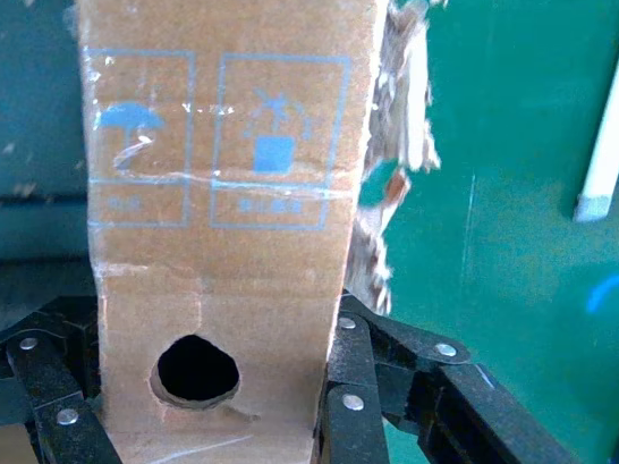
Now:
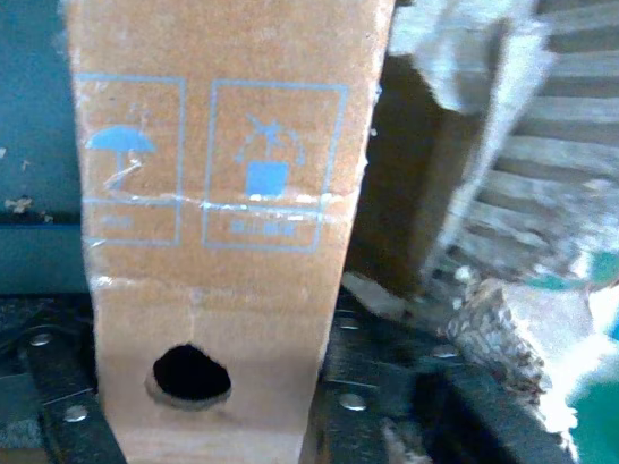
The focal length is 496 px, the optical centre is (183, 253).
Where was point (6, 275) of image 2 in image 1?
[16, 243]
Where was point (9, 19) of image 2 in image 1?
[14, 47]
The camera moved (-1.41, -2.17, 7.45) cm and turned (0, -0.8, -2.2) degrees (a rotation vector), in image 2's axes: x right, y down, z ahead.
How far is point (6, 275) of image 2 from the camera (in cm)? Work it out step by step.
Match in image 1: (16, 243)
Lens distortion: small
With the camera's turn undone = (16, 243) rotated by (0, 0.8, 2.2) degrees = (24, 237)
Shift in y = 237 - 275 = -38 px
Pixels from centre = 237 - 253 = -16 px
Depth = (focal length · move down - pixels from centre · move ahead) / shift = (496 · (-2.17) - (-16) · 7.45) / (-38) = (-1076.32 - (-119.2)) / (-38) = -957.12 / (-38) = 25.2 cm
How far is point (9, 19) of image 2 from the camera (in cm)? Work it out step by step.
Match in image 1: (14, 47)
Lens distortion: small
With the camera's turn undone = (14, 47) rotated by (0, 0.8, 2.2) degrees = (30, 42)
Shift in y = 42 - 19 = 23 px
Pixels from centre = 42 - 253 = -211 px
Depth = (focal length · move down - pixels from centre · move ahead) / shift = (496 · (-2.17) - (-211) · 7.45) / 23 = (-1076.32 - (-1571.95)) / 23 = 495.63 / 23 = 21.5 cm
